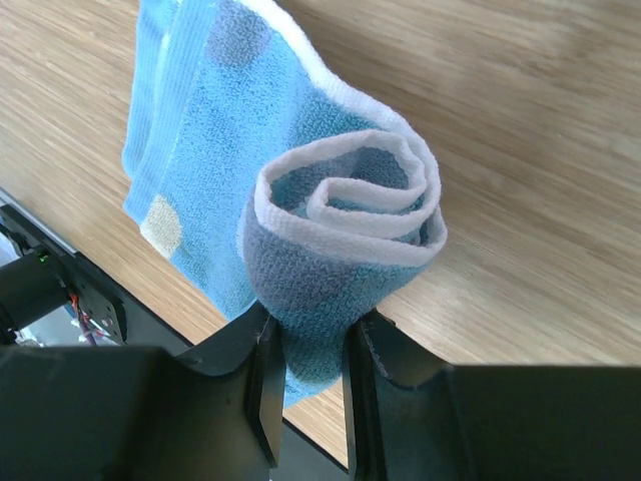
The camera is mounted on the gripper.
The Euclidean distance from the gripper fingertips to the blue towel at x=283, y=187 is 6 cm.
